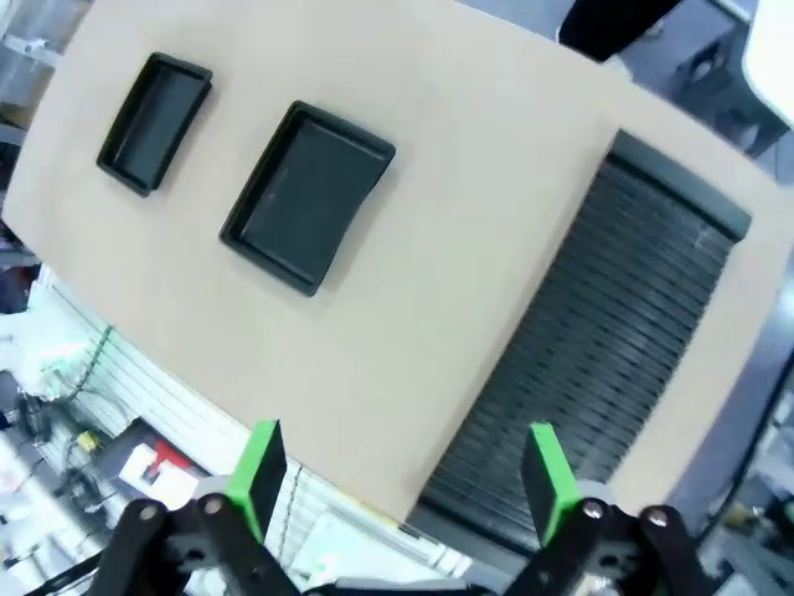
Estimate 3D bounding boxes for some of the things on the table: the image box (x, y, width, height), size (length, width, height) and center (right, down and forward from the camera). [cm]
1. black plastic tray: [220, 102, 175, 194]; [18.9, 13.6, 2.5]; [-10.5, -11.8, 48.6] cm
2. black plastic tray: [97, 53, 115, 143]; [19.2, 15.5, 2.5]; [-34.1, -24.9, 52.6] cm

